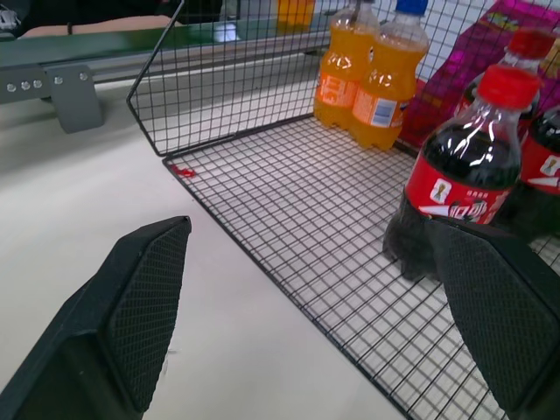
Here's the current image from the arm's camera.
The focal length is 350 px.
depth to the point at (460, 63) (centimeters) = 40.9
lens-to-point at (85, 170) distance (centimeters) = 32.9
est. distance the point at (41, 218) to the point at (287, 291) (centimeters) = 20.7
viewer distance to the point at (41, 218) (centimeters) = 27.6
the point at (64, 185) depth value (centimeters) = 31.0
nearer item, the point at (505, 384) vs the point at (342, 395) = point at (505, 384)
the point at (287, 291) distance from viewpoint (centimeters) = 24.9
